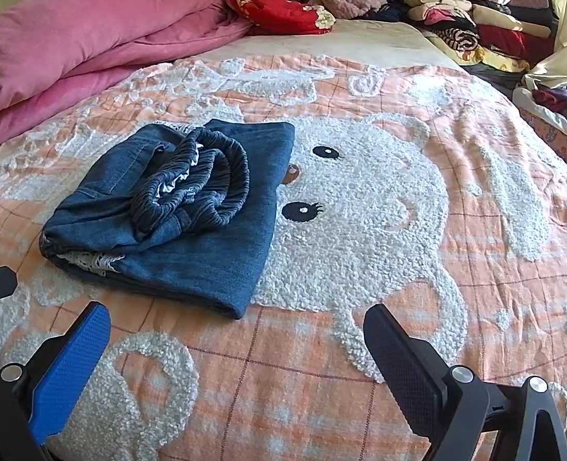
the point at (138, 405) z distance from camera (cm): 16.5
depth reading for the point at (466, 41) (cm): 115.9
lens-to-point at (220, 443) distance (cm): 15.4
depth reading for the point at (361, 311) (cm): 20.3
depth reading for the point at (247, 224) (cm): 23.7
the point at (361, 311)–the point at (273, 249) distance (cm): 8.2
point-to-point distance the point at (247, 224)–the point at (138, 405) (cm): 15.3
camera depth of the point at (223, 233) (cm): 23.3
